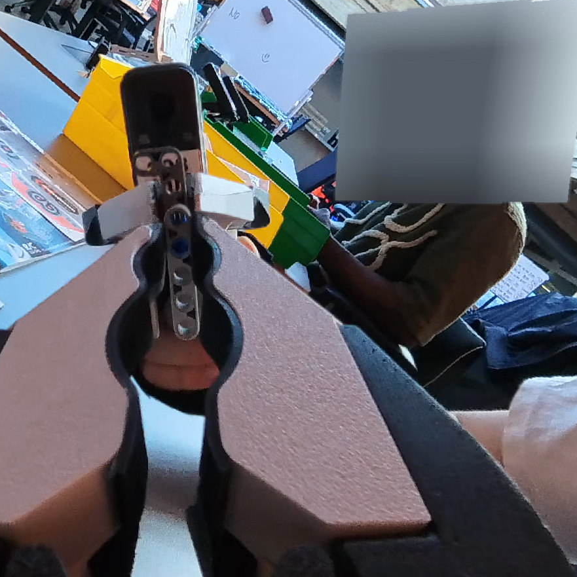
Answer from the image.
Question: Between point <99, 321> and the person at <431, 257>, what's the distance?
[A] 67.5 centimetres
[B] 178.3 centimetres
[C] 41.5 centimetres
[D] 109.7 centimetres
Answer: D

Question: I want to know how far point <446, 237> is from the camera.
[A] 115.1 centimetres
[B] 237.3 centimetres
Answer: A

Question: Which is nearer in depth, point <62, 557> or the person at <431, 257>?
[A] the person at <431, 257>
[B] point <62, 557>
Answer: B

Question: Is point <274, 287> in excess of 22 centimetres from the lens?
[A] Yes
[B] No
Answer: B

Question: Checking: how far is point <555, 551> from my camera right now?
[A] 10.8 centimetres
[B] 7.0 centimetres
Answer: B

